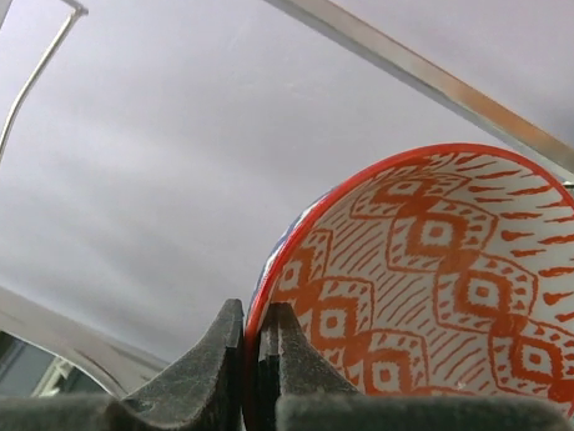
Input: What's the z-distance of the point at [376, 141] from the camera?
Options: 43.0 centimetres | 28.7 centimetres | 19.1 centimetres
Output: 43.0 centimetres
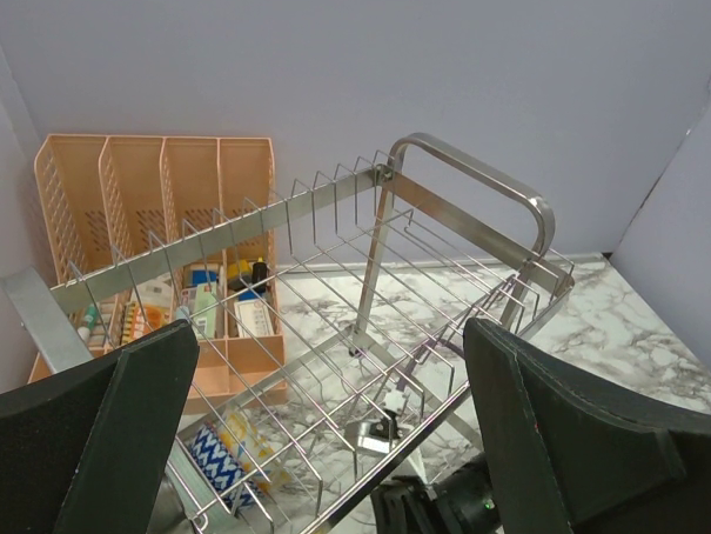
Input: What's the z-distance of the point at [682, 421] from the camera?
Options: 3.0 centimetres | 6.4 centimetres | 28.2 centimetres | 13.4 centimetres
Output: 6.4 centimetres
